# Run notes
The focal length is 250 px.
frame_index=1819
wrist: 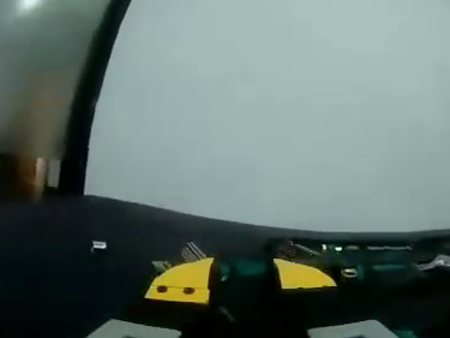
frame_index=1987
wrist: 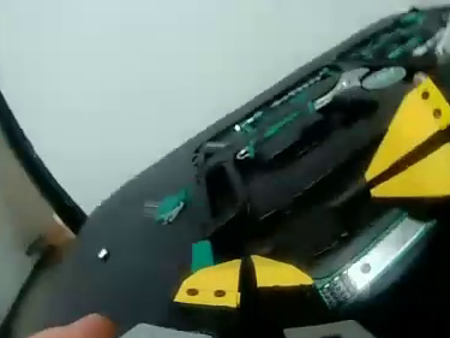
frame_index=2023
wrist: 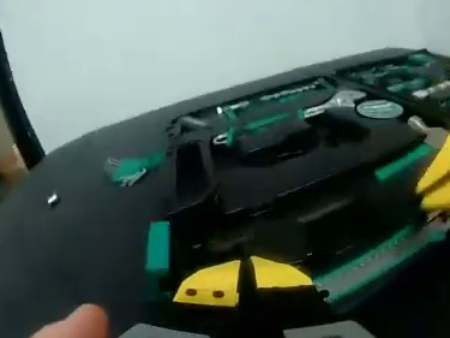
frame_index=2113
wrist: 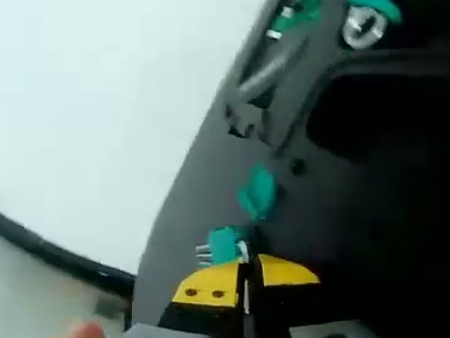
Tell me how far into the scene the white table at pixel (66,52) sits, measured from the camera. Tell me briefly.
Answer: Approximately 0.374m.
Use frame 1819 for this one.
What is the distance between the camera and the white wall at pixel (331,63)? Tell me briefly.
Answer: 0.630m or so.
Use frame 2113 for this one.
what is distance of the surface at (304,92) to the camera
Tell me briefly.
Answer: 0.100m or so.
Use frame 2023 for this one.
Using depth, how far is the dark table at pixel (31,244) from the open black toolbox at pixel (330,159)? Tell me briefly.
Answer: Around 0.356m.
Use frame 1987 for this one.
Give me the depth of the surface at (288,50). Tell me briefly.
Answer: It's roughly 0.632m from the lens.
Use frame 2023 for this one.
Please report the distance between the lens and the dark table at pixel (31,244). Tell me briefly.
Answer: Depth: 0.248m.
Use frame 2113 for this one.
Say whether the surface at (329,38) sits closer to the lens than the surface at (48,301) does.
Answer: yes
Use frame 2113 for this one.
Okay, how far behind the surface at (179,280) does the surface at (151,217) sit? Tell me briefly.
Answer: I'd say 0.271m.
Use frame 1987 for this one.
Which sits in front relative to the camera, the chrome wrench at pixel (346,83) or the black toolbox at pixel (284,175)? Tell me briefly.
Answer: The black toolbox, by the look of it.
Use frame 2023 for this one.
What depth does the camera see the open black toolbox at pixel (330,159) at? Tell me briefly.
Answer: Approximately 0.191m.
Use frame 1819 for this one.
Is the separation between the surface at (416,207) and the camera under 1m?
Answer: yes
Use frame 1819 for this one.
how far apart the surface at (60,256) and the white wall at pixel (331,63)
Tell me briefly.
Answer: I get 0.742m.
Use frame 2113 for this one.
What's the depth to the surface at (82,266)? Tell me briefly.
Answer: About 0.502m from the camera.
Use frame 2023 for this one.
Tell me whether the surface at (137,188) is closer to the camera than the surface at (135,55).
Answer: yes
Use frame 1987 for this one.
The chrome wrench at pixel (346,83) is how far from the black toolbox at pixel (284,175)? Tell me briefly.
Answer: About 0.163m, straight-line.
